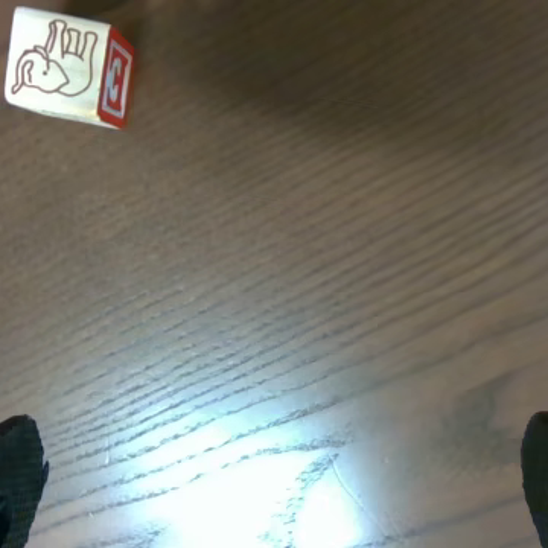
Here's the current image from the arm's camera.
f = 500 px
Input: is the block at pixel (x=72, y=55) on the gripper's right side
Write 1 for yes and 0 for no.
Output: 0
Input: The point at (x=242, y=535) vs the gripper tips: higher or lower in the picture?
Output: lower
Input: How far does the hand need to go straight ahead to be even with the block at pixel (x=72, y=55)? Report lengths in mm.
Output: 96
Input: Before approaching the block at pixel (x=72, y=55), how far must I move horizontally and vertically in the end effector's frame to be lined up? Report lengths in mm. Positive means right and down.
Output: [-64, -69]
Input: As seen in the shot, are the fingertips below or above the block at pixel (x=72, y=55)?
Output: below
